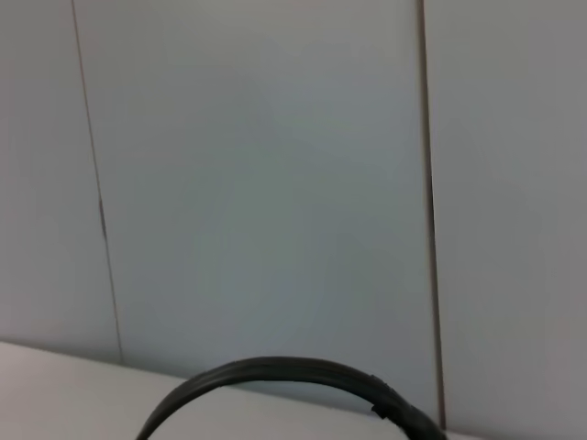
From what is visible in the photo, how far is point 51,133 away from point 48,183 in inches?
2.47

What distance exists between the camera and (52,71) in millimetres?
639

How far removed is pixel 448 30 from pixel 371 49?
6.3 centimetres

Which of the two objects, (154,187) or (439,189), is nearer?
(439,189)

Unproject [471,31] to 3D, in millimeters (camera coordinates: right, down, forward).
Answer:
(120, -132, 391)

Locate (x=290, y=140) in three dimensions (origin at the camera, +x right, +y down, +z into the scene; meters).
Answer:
(-0.008, -0.072, 0.497)

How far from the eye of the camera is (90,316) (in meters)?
0.690

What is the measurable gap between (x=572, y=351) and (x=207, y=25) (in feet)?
1.350

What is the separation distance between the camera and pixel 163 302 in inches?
24.71

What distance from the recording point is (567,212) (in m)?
0.381

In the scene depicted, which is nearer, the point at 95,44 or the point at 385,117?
the point at 385,117

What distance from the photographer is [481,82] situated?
39.5cm

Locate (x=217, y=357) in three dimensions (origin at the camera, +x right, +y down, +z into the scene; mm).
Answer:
(-88, 147, 603)

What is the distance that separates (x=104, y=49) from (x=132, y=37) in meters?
0.044

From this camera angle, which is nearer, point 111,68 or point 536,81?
point 536,81

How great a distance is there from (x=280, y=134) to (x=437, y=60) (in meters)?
0.155

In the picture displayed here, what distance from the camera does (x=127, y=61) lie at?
0.583m

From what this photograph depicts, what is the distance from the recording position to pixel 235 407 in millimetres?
525

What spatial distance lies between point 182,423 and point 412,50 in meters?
0.372

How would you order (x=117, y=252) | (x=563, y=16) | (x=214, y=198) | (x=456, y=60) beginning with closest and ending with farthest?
(x=563, y=16) < (x=456, y=60) < (x=214, y=198) < (x=117, y=252)

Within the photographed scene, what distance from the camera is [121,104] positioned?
0.600 metres

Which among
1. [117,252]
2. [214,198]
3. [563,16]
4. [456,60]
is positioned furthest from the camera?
[117,252]

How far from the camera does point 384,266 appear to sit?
0.471 metres
